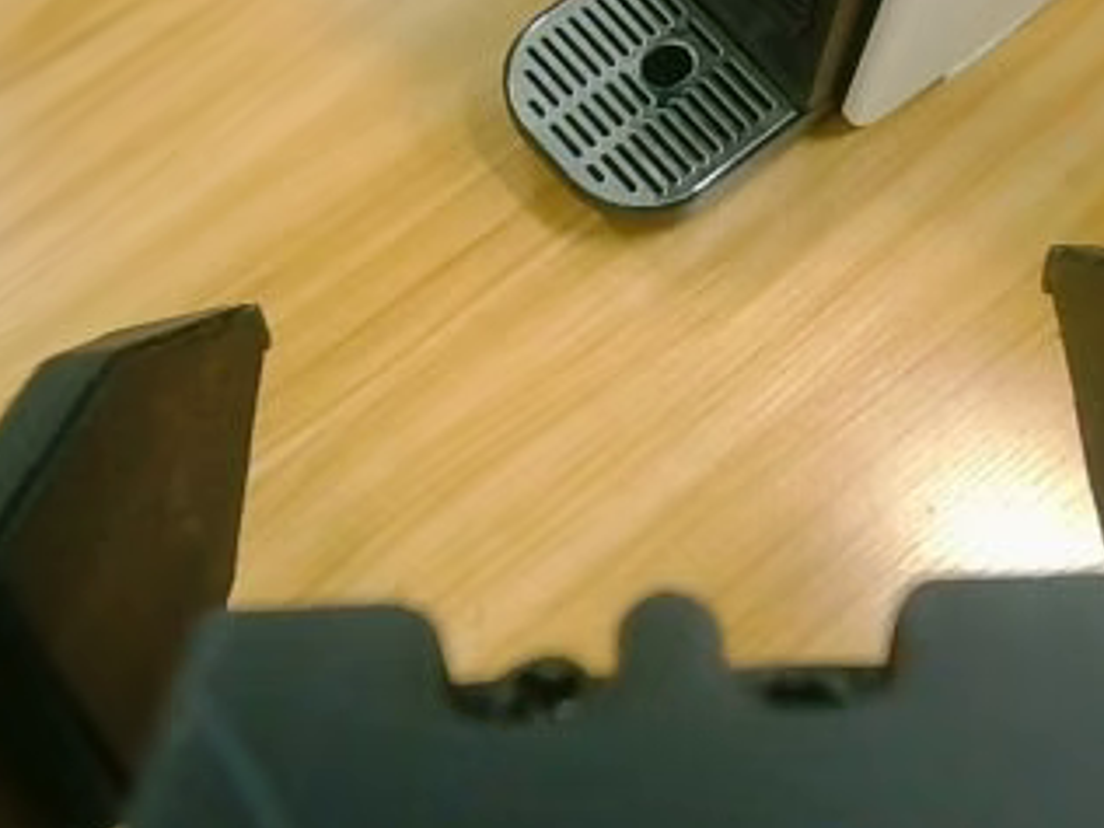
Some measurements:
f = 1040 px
Width of the metal drip tray please. Measure in cm. Answer: Approximately 8.2 cm.
Tell me the distance from the viewpoint to the metal drip tray. Measure in cm. Answer: Depth: 34.4 cm.
